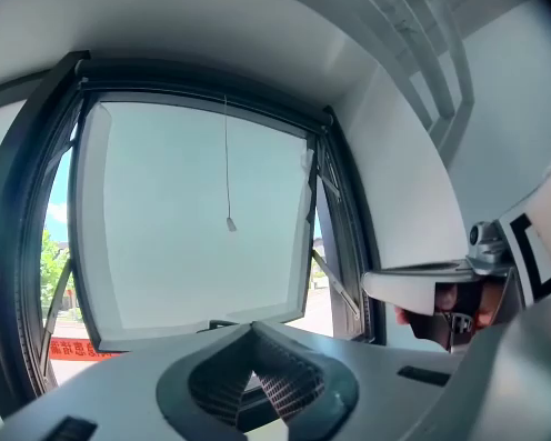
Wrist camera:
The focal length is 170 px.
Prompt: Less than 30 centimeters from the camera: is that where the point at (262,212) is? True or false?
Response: False

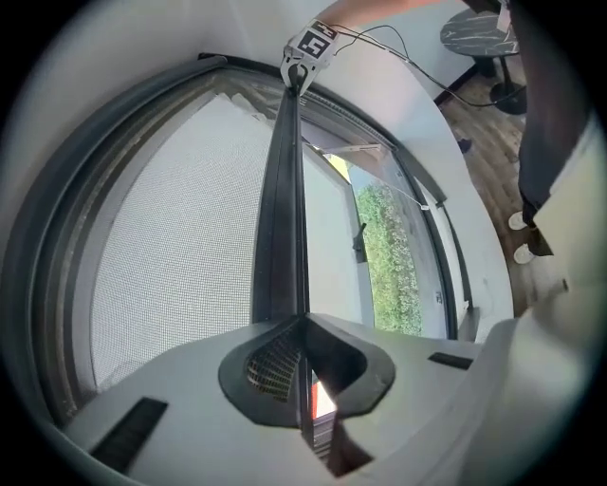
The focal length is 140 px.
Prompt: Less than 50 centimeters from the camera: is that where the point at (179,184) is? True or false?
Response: True

